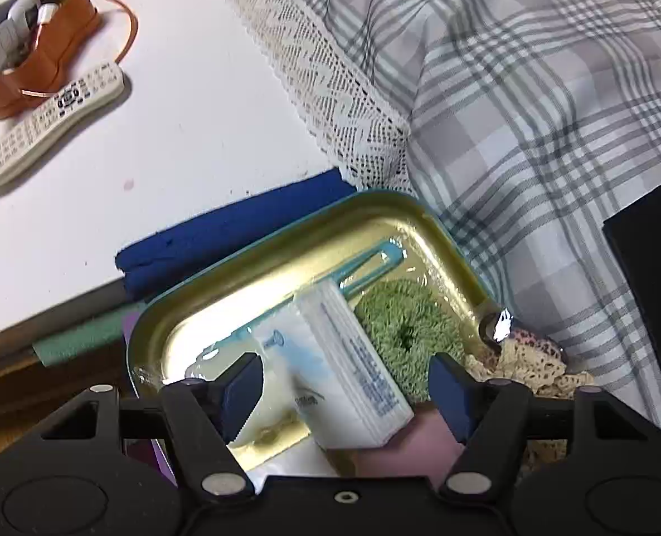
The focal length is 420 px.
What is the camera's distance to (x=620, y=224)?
0.173 metres

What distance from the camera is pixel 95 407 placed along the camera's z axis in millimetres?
84

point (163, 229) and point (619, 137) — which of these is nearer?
point (619, 137)

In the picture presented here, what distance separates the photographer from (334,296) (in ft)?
0.578

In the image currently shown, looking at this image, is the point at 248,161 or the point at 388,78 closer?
the point at 388,78

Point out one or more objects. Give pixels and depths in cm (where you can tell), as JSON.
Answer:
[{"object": "gold tin tray", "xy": [210, 314], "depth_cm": 24.1}, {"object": "white tissue pack", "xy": [350, 375], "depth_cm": 16.8}, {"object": "remote", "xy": [49, 125], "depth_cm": 29.6}, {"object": "orange tin", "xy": [43, 53], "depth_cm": 30.3}, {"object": "green fluffy ring", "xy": [406, 330]}, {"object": "plaid cloth", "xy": [567, 69], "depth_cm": 19.9}]

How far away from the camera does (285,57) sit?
0.321 m

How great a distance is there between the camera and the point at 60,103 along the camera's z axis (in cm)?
30.2

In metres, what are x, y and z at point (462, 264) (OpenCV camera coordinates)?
(0.074, -0.002, 0.226)

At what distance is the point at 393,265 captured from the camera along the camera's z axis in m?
0.246

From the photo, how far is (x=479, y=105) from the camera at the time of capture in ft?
0.728

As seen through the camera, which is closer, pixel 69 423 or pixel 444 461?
pixel 69 423

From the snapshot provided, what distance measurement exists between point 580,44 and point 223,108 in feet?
0.892

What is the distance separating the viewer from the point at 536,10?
8.63 inches

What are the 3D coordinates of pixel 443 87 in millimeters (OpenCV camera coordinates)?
(68, -110, 229)

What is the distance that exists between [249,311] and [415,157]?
138 millimetres

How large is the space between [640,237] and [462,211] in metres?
0.103

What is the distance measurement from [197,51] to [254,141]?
0.131m
